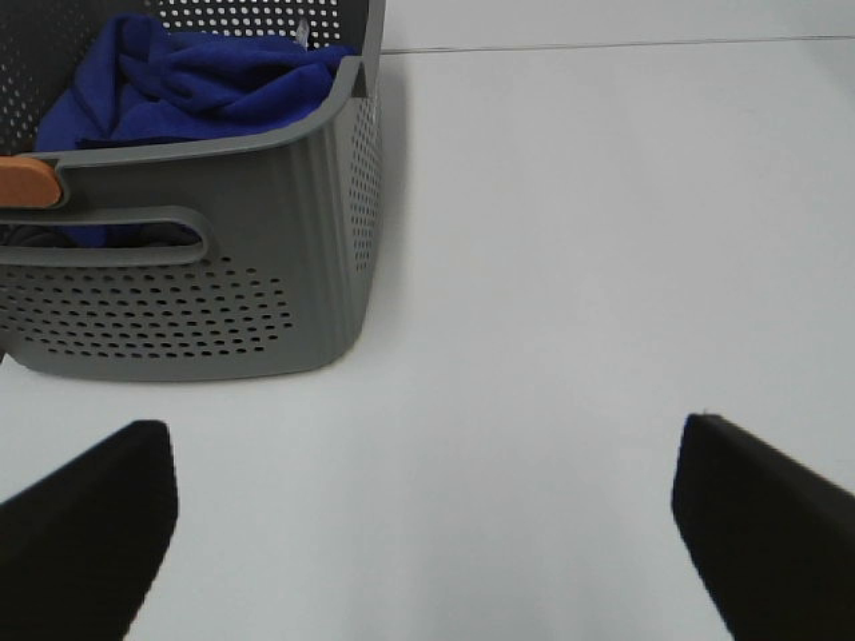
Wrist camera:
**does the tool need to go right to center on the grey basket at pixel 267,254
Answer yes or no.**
no

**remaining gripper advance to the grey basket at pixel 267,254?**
Close to 22.0cm.

